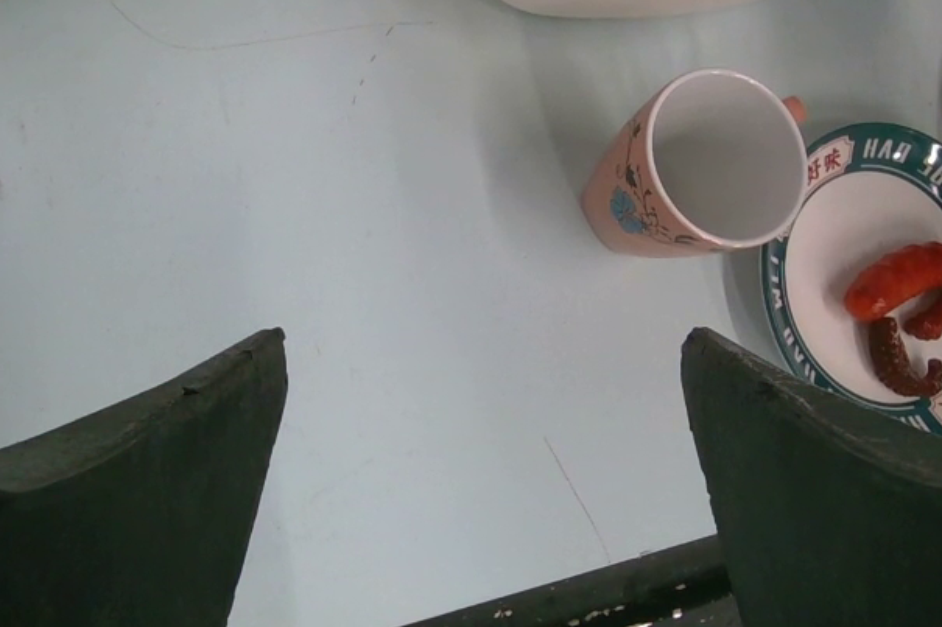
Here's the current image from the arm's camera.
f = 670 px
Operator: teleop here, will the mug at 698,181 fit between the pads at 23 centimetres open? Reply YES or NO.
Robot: YES.
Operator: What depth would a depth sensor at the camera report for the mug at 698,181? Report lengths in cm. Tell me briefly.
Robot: The mug at 698,181 sits about 36.5 centimetres away.
